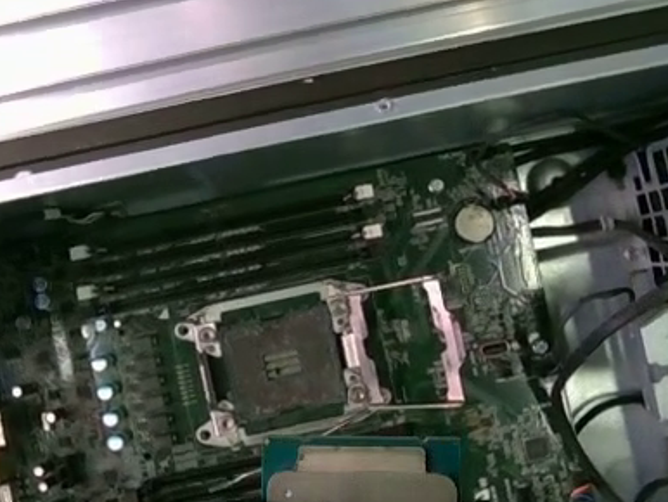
The camera's distance to point 218,35 comes out to 390 millimetres.
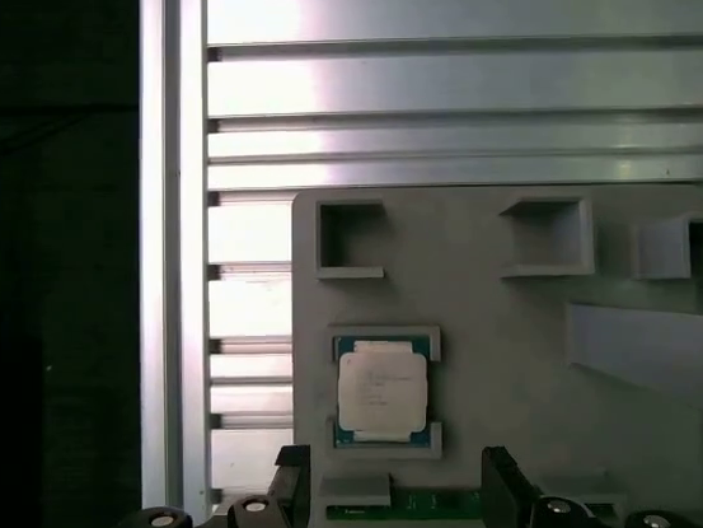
The camera's distance to point 267,402 comes out to 270 millimetres.
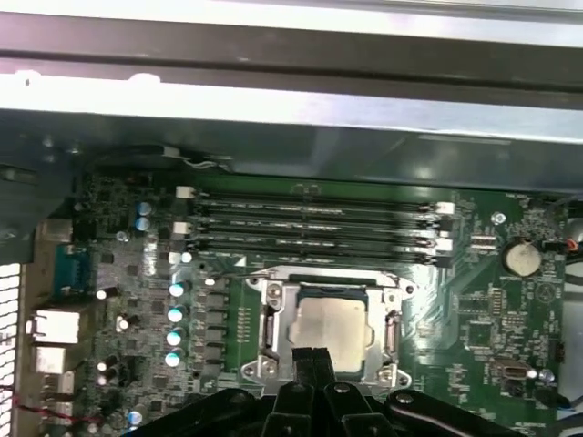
The camera's distance to point 447,134 comes out to 71 millimetres.
